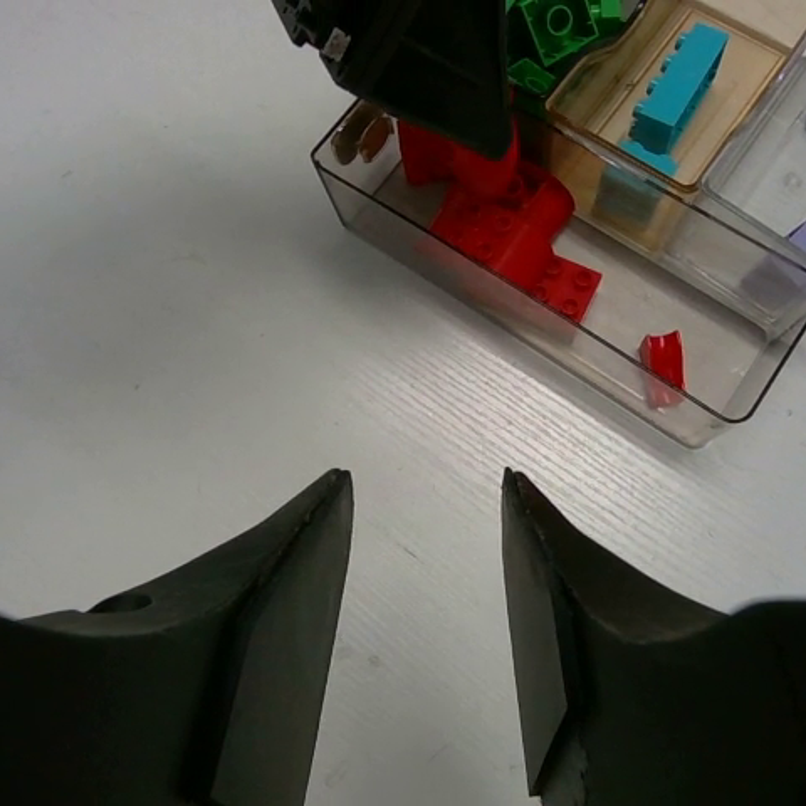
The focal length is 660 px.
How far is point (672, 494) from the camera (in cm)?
31.8
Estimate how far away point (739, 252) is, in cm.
29.8
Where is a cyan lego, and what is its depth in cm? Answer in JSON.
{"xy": [664, 113], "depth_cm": 32.9}
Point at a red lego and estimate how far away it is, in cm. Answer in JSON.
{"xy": [660, 351], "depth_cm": 32.0}
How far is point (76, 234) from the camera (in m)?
0.375
